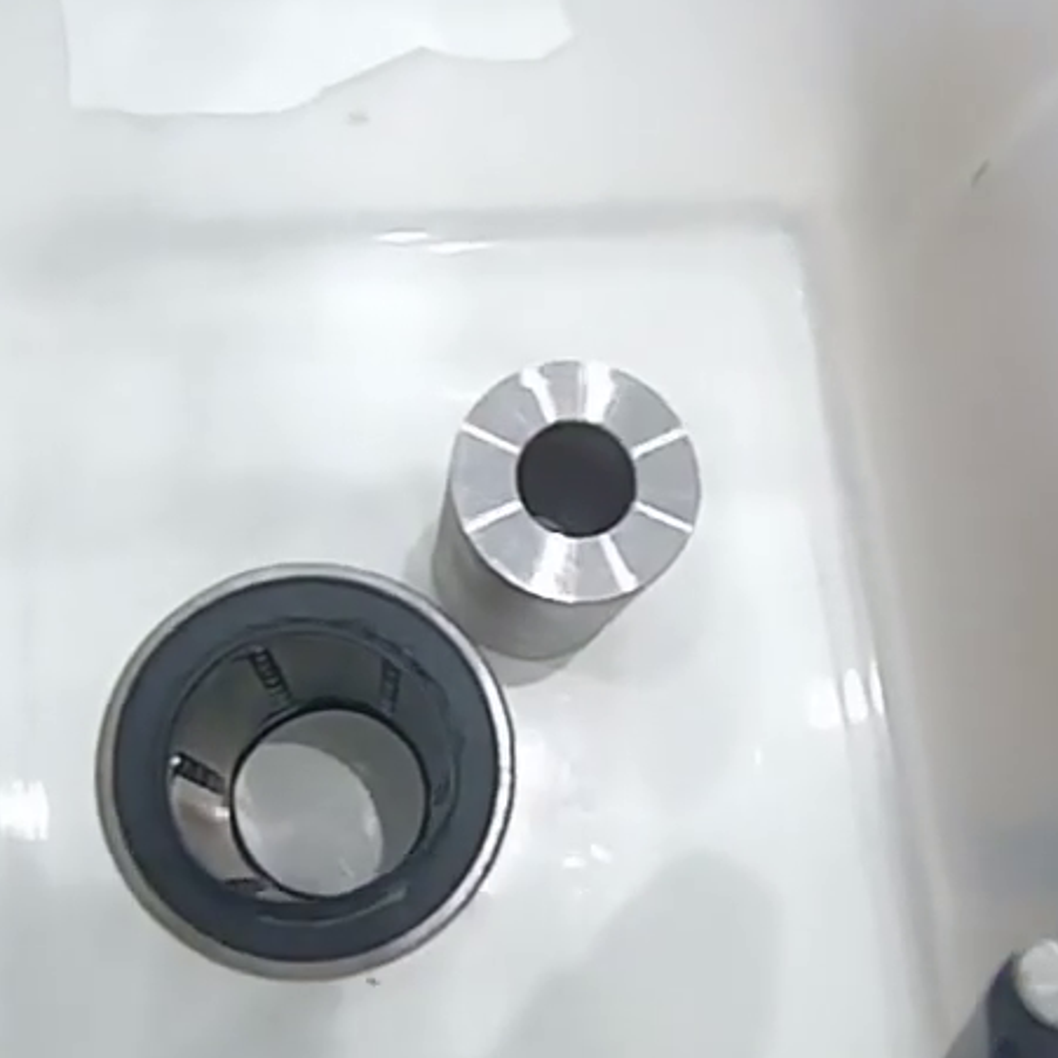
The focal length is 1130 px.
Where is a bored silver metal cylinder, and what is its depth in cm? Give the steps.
Position in the image: (571, 500)
Endpoints: (446, 491), (691, 533)
Apparent span = sqrt((691 - 446)^2 + (533 - 491)^2) = 249 px
True span ≈ 3.7 cm
Depth = focal length * true span / apparent span = 1130 * 3.7 / 249 = 16.8 cm
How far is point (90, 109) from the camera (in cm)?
18.5
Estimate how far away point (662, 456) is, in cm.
16.8
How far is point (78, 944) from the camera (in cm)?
19.7
